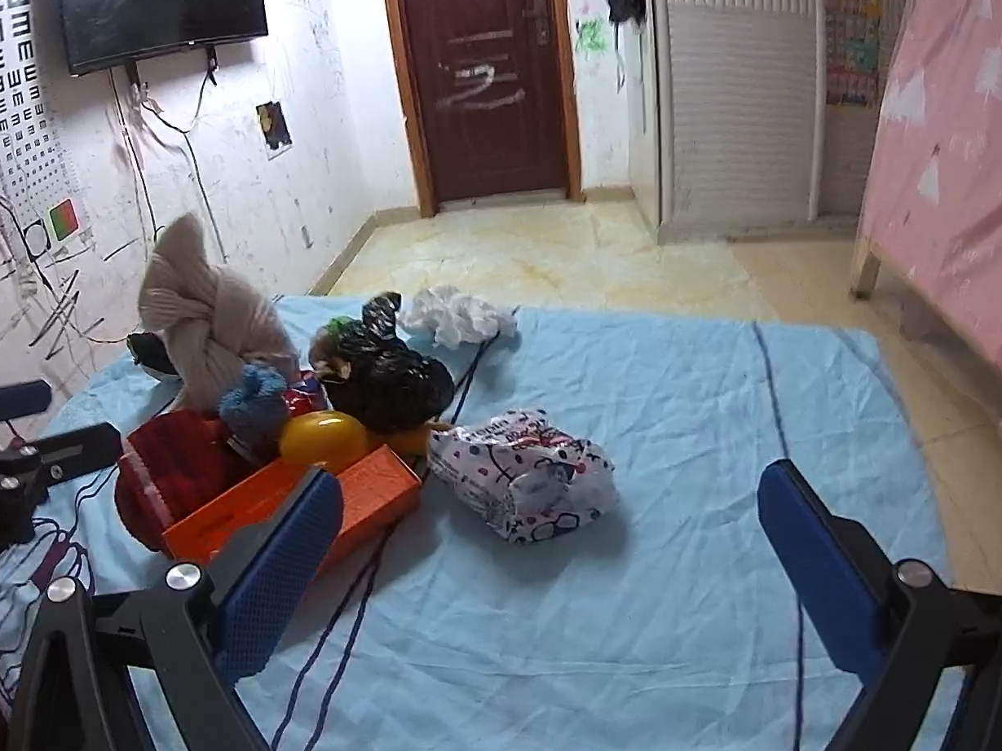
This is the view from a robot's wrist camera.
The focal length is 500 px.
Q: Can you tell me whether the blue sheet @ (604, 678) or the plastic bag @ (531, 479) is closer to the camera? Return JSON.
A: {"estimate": "blue sheet"}
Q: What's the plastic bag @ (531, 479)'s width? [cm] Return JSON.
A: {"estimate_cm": 6.0}
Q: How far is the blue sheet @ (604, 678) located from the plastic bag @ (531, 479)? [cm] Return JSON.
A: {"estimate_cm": 7.9}
